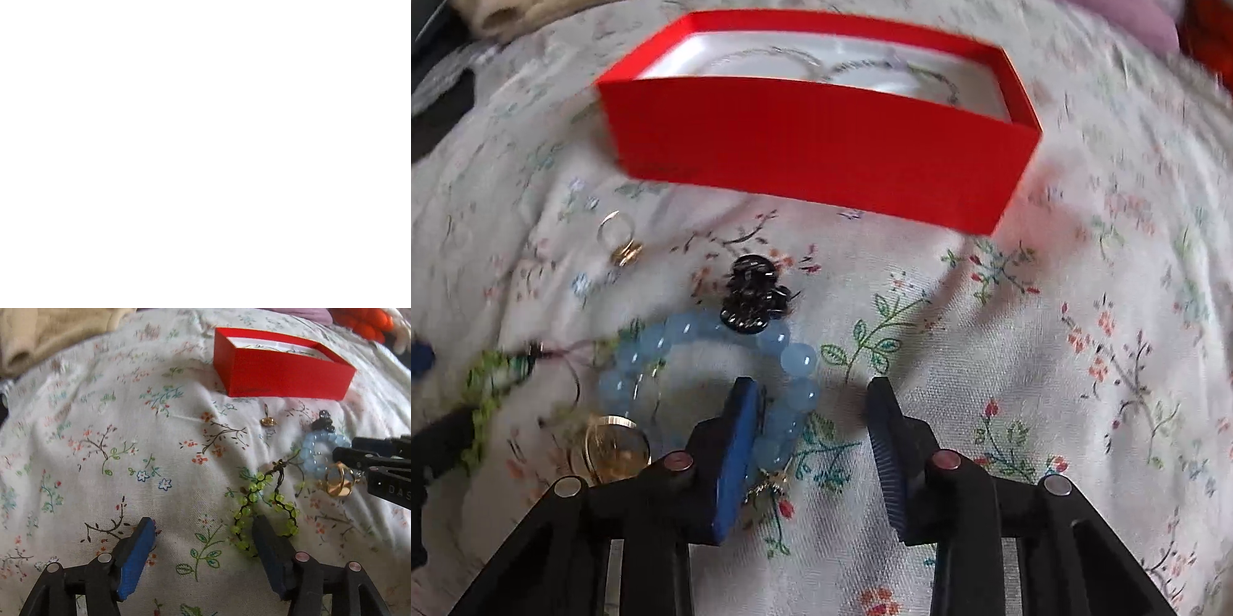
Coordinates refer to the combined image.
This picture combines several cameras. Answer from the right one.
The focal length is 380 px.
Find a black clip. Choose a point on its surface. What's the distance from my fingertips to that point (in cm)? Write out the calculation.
Where the fingertips would meet: pixel (819, 398), depth ≈ 12.9 cm
Black clip: pixel (752, 297), depth ≈ 12.9 cm
Forward = object depth − fingertip depth = 12.9 − 12.9 = 0.0 cm
Right of the fingertips ≈ -2.3 cm
Down from the fingertips ≈ -3.6 cm
Total distance = √(forward² + right² + down²) = √(0.0² + (-2.3)² + (-3.6)²) = 4.3 cm
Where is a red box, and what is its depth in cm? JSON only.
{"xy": [826, 142], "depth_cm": 13.3}
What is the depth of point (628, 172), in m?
0.167
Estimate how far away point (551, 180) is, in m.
0.163
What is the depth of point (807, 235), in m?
0.148
